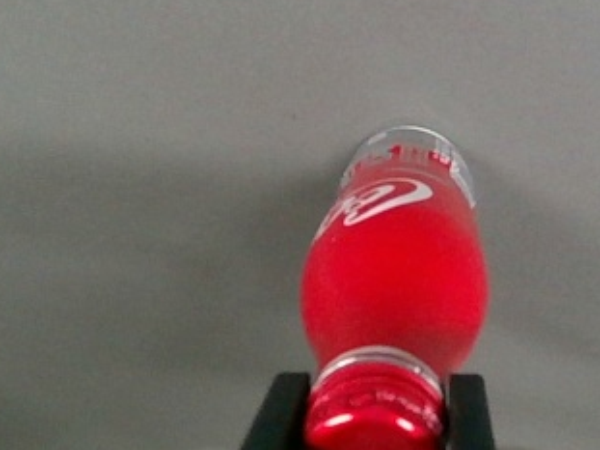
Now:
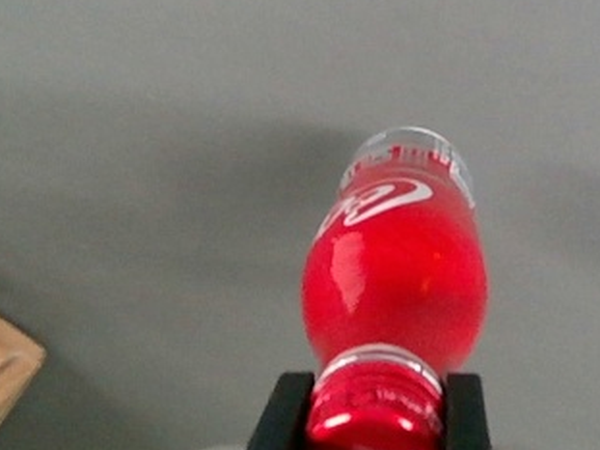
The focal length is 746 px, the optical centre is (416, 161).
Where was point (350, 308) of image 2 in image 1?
moved
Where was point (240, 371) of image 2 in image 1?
[129, 417]
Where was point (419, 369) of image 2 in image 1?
moved
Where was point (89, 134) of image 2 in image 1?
out of view
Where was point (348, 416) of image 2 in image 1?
moved
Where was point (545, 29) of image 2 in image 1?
out of view
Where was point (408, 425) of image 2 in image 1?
moved
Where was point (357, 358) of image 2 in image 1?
moved
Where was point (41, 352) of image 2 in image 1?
out of view
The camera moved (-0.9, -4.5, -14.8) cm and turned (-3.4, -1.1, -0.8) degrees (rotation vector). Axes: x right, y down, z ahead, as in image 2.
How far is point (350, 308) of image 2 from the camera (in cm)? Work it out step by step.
In image 1: it moved, so can't triangulate
Depth by eye: about 17.3 cm
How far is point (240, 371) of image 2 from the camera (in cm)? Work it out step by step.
In image 1: (129, 417)
Lens distortion: small
Corrected for the turn = (129, 417) rotated by (3.4, 1.1, 0.8) degrees = (147, 363)
Disparity in x = 147 - 240 = -93 px
Pixels from centre = 147 - 416 = -269 px
Depth = (focal length * move right - pixels from centre * move ahead) / disparity = (746 * (-0.9) - (-269) * (-14.8)) / (-93) = (-671.4 - 3981.2) / (-93) = -4652.6 / (-93) = 50.0 cm
